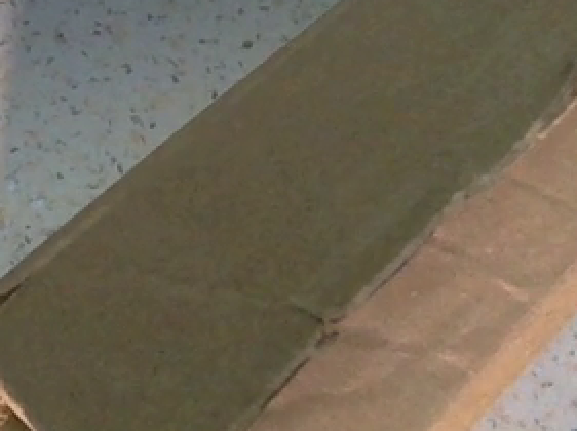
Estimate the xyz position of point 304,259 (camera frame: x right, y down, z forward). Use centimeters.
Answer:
(0.2, 0.5, 8.9)

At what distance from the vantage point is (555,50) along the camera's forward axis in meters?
0.105

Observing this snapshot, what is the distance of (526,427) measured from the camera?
12.99 inches

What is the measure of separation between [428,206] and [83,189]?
19.0 cm

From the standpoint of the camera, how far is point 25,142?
25.4cm

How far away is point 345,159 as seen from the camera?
3.92 inches

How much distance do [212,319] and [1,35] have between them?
201 millimetres

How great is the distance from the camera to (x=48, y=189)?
257mm

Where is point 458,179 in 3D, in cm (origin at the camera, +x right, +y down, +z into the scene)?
(1.8, -0.4, 9.3)

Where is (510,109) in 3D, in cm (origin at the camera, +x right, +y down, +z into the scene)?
(2.5, -1.2, 9.9)

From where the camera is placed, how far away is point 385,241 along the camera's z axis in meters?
0.088

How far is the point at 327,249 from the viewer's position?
0.293 feet

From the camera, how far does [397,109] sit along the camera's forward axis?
10.4 centimetres

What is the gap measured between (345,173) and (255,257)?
0.051ft

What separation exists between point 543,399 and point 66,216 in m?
0.202

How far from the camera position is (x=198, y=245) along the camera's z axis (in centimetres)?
9.5
